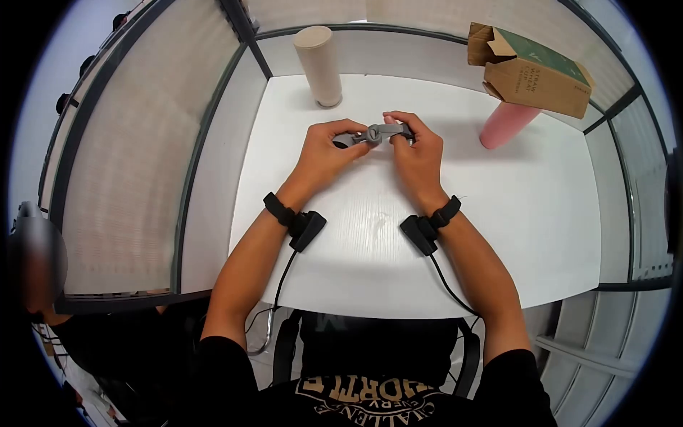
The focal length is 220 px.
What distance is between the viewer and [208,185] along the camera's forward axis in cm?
37.1

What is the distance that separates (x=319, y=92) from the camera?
0.353 metres

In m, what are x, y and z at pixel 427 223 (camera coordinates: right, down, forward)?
(0.130, 0.016, 0.316)

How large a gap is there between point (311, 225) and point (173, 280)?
0.757ft

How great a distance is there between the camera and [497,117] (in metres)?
0.276

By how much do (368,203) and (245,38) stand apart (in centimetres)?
40.8

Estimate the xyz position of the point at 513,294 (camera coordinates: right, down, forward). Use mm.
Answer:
(274, 133, 257)

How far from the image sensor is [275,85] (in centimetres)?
42.1

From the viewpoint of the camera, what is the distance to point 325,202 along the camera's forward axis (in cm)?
37.5

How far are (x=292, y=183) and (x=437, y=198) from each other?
0.217m

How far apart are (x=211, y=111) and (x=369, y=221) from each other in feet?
1.045

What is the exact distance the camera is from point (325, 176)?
324mm

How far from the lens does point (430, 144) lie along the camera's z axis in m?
0.284

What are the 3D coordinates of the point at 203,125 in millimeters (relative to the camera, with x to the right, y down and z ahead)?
(-213, -132, 273)

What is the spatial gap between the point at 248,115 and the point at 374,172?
0.973 ft

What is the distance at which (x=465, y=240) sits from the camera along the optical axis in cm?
28.6

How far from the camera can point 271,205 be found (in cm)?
32.9
